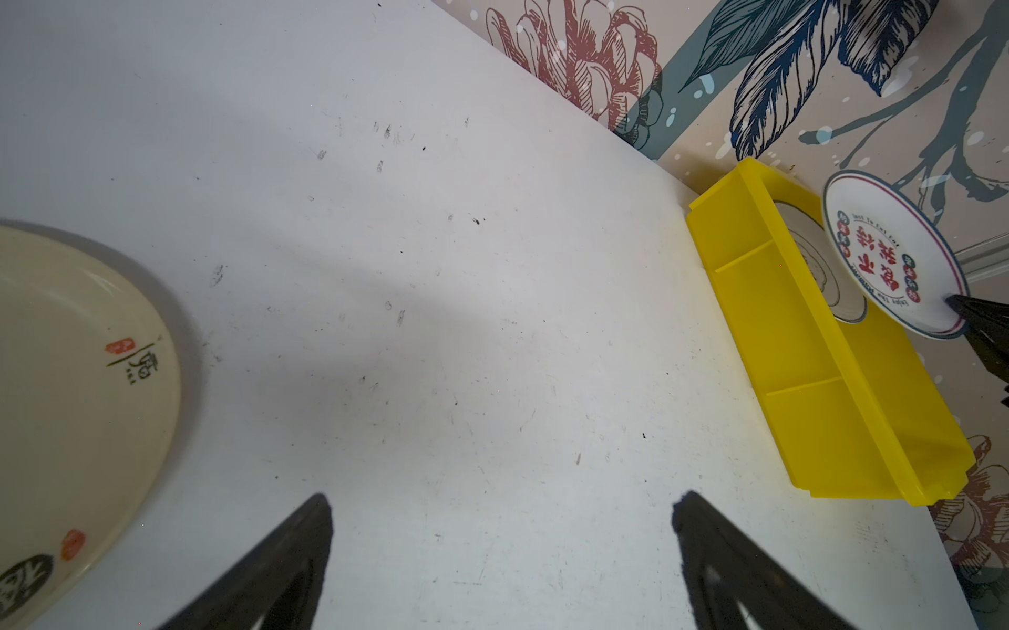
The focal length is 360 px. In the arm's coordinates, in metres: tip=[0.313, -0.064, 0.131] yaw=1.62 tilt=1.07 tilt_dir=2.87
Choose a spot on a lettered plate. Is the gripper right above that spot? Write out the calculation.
Lettered plate: pixel (89, 364)
Going straight down, the gripper lands at: (385, 518)
Error right in the image ≈ -0.133 m
Error up in the image ≈ 0.053 m
Image right, in the arm's axes = (cos(yaw), sin(yaw)) = (cos(1.62), sin(1.62)) = (-0.049, 0.999)
Image up, in the arm's axes = (-sin(yaw), cos(yaw)) = (-0.999, -0.049)
Move = error right × image right + error up × image up = -0.133 × (-0.049, 0.999) + 0.053 × (-0.999, -0.049) = (-0.046, -0.135) m
Goal = tip + move = (0.313, -0.064) + (-0.046, -0.135) = (0.267, -0.199) m
Length of the move = √((-0.046)² + (-0.135)²) = 0.143 m
Lined up (within 0.02 m)? 0.143 ≥ 0.02, so no
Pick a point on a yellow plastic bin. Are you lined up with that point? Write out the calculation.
Yellow plastic bin: pixel (870, 438)
Going straight down, the gripper lands at: (385, 518)
Error right in the image ≈ 0.407 m
Error up in the image ≈ 0.057 m
Image right, in the arm's axes = (cos(yaw), sin(yaw)) = (cos(1.62), sin(1.62)) = (-0.049, 0.999)
Image up, in the arm's axes = (-sin(yaw), cos(yaw)) = (-0.999, -0.049)
Move = error right × image right + error up × image up = 0.407 × (-0.049, 0.999) + 0.057 × (-0.999, -0.049) = (-0.077, 0.404) m
Goal = tip + move = (0.313, -0.064) + (-0.077, 0.404) = (0.236, 0.340) m
Length of the move = √((-0.077)² + 0.404²) = 0.411 m
Lined up (within 0.02 m)? 0.411 ≥ 0.02, so no
